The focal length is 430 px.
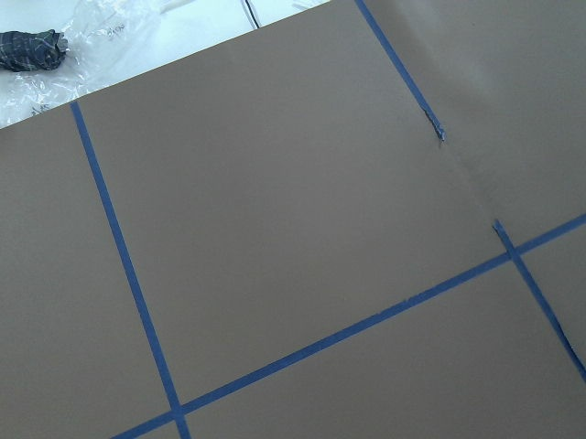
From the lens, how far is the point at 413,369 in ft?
1.47

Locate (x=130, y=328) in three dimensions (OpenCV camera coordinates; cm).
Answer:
(-17.8, 11.7, 46.5)

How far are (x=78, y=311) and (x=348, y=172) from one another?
346 millimetres

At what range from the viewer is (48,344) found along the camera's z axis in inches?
18.19

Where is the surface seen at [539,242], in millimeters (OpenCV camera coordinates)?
(280, 24, 484)

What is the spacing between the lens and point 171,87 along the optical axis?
1.805 ft

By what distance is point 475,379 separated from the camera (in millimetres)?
444

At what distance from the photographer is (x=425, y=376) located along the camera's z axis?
1.461 ft

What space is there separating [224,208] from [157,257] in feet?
0.31

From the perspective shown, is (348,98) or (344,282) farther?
(348,98)

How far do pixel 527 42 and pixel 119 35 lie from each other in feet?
2.00

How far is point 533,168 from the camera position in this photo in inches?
20.04

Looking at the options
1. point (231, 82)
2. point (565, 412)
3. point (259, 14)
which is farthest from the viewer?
point (259, 14)

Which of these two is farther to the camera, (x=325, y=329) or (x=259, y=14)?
(x=259, y=14)

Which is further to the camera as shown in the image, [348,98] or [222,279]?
[348,98]

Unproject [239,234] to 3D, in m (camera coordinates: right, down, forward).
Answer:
(-0.063, 0.015, 0.493)

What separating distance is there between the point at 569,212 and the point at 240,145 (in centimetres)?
39.7

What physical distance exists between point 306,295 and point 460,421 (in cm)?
20.1

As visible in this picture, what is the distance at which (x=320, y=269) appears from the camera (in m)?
0.48

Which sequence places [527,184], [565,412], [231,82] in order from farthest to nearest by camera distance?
[231,82], [527,184], [565,412]

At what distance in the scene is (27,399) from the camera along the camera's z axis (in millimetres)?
446

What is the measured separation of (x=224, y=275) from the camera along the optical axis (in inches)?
18.88

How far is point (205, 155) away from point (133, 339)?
0.749 ft
